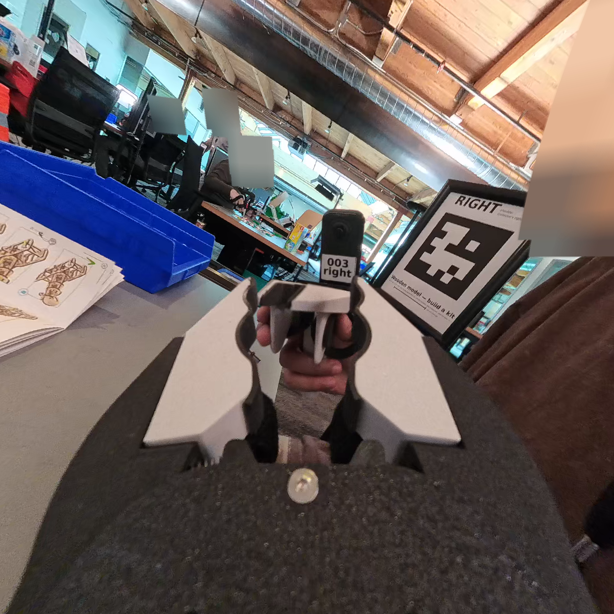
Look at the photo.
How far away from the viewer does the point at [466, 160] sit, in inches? The point at [466, 160] sits about 130.8 in away.
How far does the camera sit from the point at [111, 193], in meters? Depth: 0.554 m.
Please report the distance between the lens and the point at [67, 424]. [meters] I'd say 0.201 m.
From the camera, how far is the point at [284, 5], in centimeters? That's 289.8 cm.
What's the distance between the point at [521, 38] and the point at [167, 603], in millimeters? Roughly 4182 mm in a straight line.
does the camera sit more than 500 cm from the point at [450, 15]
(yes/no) No.
